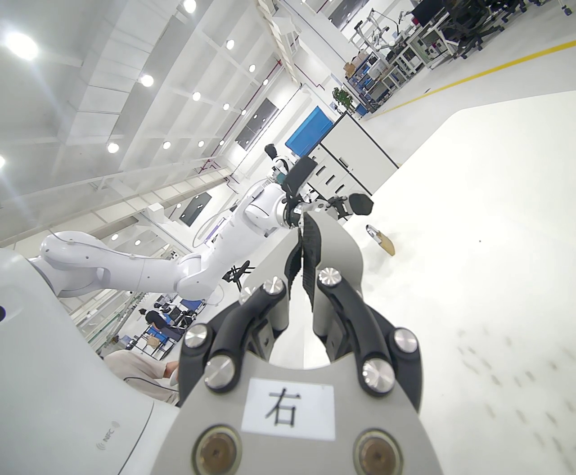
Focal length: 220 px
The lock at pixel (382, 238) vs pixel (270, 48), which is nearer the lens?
The lock at pixel (382, 238).
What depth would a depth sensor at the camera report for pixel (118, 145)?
3.53 m.
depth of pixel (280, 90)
5.81 m.
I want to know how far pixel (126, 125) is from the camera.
3.37 m.
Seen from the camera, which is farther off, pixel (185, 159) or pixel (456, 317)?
Pixel (185, 159).
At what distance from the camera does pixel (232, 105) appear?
5.44 m.
